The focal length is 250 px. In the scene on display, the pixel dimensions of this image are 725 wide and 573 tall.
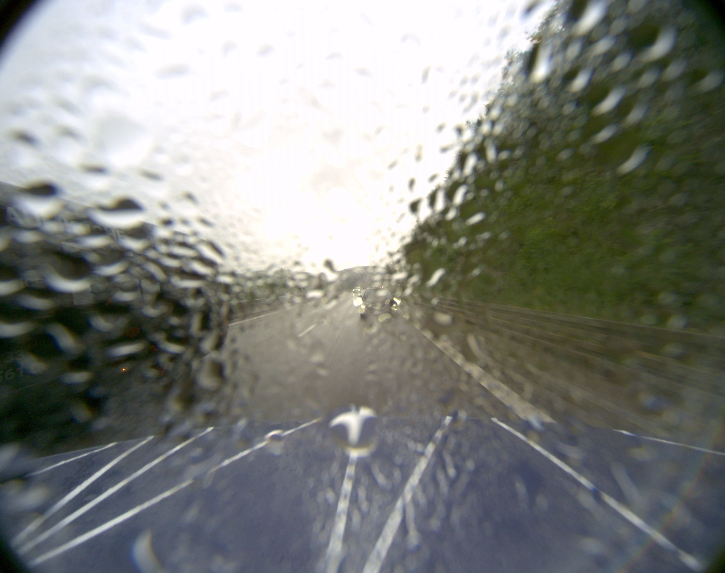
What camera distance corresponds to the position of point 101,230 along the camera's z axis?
2934 millimetres

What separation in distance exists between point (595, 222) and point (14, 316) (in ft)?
44.0

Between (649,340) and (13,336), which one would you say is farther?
(649,340)

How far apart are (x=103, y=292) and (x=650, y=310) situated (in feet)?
33.6

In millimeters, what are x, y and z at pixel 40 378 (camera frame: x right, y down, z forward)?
(-2936, 811, 2309)

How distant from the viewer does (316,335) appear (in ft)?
29.2

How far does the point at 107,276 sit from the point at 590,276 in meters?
10.7

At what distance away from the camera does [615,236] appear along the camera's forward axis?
26.8 ft

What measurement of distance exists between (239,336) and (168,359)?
531 centimetres

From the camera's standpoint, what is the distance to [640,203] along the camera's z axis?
760 cm

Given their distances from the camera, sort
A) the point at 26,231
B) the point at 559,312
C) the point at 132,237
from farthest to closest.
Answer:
1. the point at 559,312
2. the point at 132,237
3. the point at 26,231

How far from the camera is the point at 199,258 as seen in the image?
4868mm

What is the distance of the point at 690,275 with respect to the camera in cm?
546

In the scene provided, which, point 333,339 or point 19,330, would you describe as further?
point 333,339

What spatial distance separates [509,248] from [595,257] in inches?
168

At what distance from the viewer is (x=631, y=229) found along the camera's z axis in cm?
766

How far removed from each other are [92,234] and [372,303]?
9.48m

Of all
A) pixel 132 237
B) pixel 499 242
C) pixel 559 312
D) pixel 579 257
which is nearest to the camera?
pixel 132 237

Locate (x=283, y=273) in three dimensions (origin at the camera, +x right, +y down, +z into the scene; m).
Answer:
(-13.87, -2.77, 43.74)

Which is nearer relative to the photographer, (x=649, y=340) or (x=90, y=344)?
(x=90, y=344)

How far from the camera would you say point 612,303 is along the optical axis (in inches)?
248

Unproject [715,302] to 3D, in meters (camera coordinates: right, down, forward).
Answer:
(7.83, 0.28, 5.67)

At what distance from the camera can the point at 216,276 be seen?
5286mm
